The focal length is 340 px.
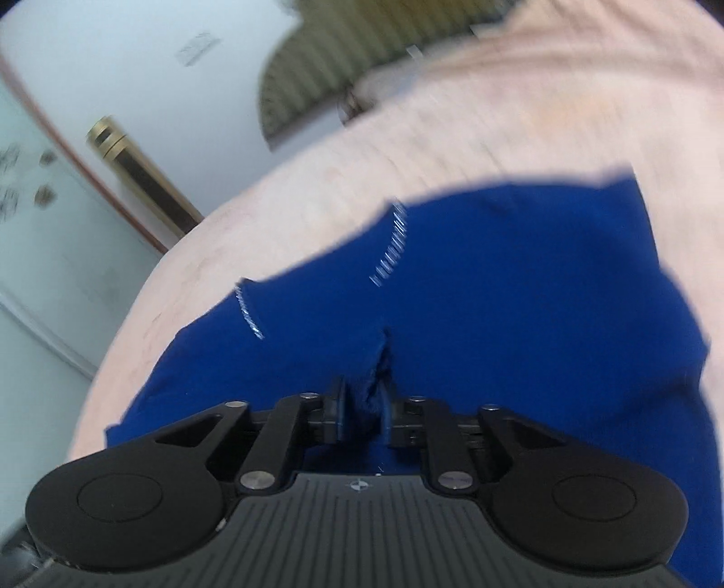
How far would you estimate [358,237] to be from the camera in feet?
0.942

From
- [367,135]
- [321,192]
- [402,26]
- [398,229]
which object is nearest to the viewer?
[398,229]

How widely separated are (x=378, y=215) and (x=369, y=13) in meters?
1.248

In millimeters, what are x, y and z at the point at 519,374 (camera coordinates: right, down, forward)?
(75, 33, 141)

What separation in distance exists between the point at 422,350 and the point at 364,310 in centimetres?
5.7

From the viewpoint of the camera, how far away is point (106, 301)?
1.015 metres

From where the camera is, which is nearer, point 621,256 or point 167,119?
point 621,256

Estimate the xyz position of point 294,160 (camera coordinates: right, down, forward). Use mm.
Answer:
(-119, -271, 596)

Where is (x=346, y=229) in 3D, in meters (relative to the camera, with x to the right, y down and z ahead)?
(-0.010, -0.069, 0.313)

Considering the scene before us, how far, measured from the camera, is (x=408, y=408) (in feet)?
0.327

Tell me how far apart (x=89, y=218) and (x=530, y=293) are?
1.578m

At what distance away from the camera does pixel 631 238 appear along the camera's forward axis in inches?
5.24

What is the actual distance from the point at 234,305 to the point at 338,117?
1.204 metres

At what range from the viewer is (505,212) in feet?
0.685

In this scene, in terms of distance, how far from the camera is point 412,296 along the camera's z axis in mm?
210

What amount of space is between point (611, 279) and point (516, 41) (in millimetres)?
495

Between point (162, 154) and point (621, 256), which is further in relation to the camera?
point (162, 154)

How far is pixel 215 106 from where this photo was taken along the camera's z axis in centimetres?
112.3

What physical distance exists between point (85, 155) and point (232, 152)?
76.2cm

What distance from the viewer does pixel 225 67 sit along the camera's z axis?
3.392 ft

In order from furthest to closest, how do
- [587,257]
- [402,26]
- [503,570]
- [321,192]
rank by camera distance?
[402,26]
[321,192]
[587,257]
[503,570]

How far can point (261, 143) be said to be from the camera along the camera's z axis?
49.71 inches

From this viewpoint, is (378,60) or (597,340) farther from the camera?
(378,60)
